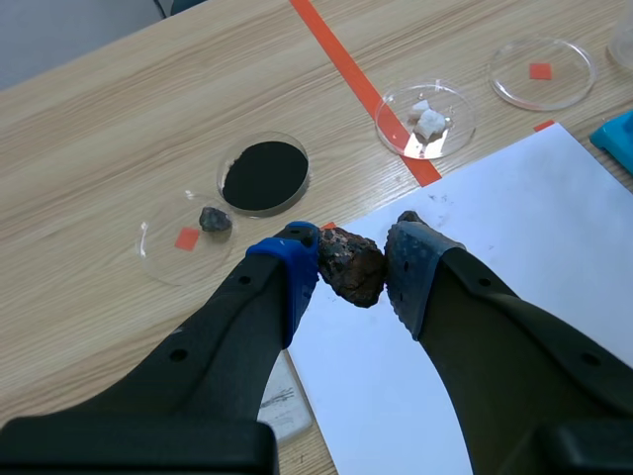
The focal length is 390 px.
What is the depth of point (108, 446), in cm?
4.9
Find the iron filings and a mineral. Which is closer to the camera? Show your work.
Iron filings: pixel (264, 175), depth ≈ 37.1 cm
Mineral: pixel (351, 268), depth ≈ 14.4 cm
Depths: 14.4 < 37.1
Answer: mineral
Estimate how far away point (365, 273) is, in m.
0.145
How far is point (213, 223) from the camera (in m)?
0.337
